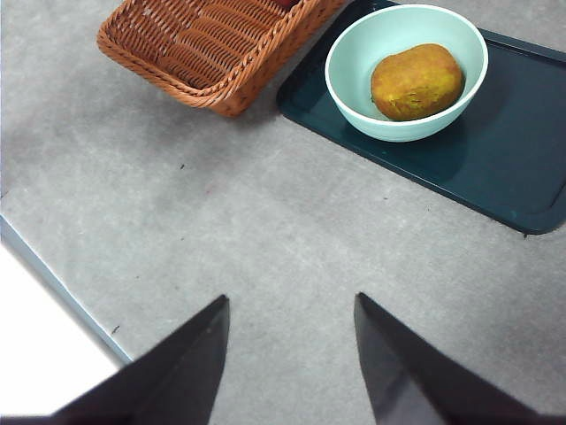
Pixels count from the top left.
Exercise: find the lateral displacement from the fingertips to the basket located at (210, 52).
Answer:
For the basket located at (210, 52): 86 millimeters left.
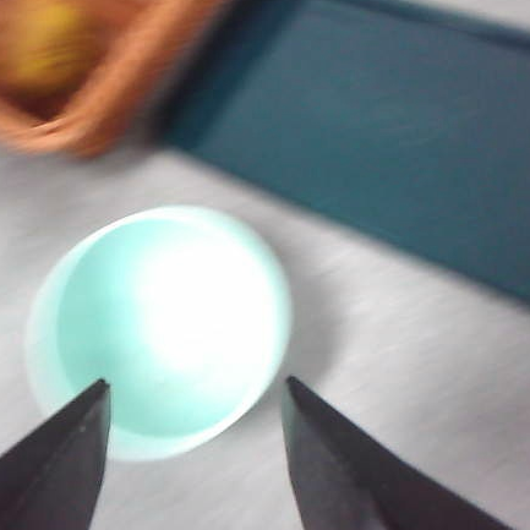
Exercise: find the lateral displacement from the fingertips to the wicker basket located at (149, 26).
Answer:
For the wicker basket located at (149, 26): 26 millimeters left.
